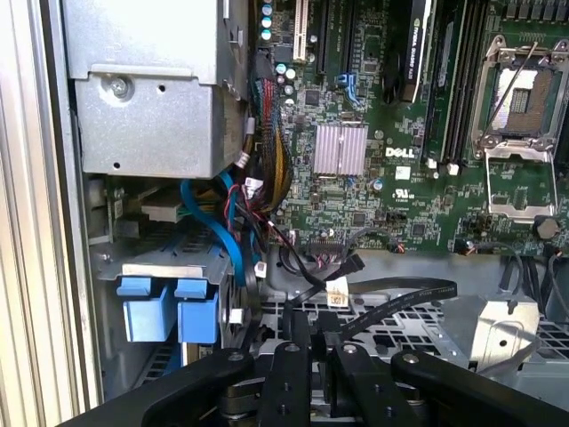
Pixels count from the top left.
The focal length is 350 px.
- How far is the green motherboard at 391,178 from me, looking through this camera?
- ~31.8cm.
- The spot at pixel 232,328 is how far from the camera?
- ~25.6cm.
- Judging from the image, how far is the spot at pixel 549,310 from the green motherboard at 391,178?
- ~21.5cm.
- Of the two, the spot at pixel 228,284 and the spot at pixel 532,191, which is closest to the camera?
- The spot at pixel 228,284.
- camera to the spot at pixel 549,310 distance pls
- ~34.9cm.
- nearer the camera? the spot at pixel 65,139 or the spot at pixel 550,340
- The spot at pixel 65,139.
